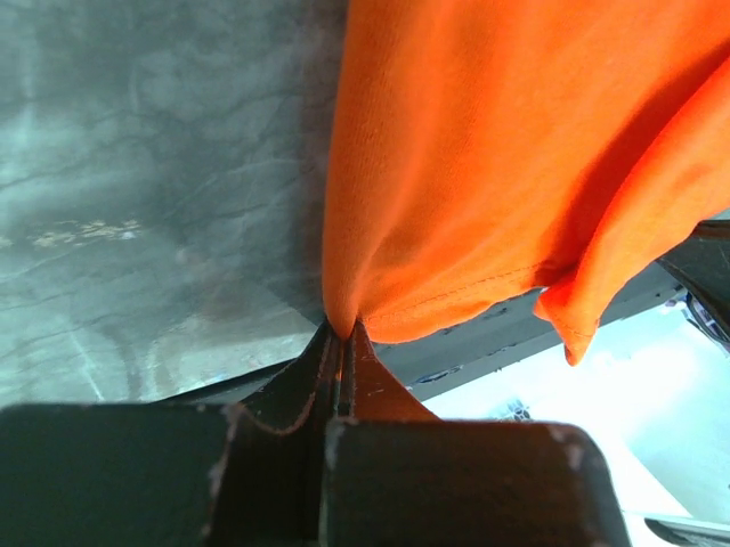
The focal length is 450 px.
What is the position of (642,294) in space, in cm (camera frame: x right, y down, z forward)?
(21.3, 1.4, 33.7)

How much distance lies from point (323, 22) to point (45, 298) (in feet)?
0.236

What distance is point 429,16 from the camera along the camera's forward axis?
0.067m

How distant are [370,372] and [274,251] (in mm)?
35

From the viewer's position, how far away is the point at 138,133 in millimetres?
66

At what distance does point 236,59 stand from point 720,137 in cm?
13.7

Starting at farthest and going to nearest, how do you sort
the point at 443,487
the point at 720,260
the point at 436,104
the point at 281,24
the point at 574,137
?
the point at 720,260
the point at 574,137
the point at 436,104
the point at 281,24
the point at 443,487

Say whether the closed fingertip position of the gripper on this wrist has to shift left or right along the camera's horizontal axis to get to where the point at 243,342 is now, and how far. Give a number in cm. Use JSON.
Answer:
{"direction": "left", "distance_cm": 3.0}

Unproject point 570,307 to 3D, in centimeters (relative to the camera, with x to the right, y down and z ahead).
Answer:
(8.4, 1.2, 17.9)

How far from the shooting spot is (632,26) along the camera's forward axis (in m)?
0.089

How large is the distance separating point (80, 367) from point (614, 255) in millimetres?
171

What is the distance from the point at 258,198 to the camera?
88 millimetres

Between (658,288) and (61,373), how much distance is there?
38.7cm

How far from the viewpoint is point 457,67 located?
7.9cm

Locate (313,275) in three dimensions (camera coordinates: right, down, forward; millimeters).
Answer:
(-14, 0, 121)

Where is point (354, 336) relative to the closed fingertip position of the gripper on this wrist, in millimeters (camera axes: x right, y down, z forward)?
(3, -1, -25)

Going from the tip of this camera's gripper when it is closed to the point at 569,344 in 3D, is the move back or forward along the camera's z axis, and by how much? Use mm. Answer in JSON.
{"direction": "forward", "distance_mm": 46}

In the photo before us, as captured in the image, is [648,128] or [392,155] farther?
[648,128]

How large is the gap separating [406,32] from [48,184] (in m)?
0.059

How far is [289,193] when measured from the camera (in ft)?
0.297

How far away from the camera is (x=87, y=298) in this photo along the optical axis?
0.090 metres

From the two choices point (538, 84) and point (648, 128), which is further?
point (648, 128)

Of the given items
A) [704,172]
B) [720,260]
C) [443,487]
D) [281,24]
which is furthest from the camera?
[720,260]

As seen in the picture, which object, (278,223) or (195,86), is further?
(278,223)

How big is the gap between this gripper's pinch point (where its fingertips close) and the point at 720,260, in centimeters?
16.0

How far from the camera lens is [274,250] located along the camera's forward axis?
10.4 cm

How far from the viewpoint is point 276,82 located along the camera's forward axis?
6.9cm
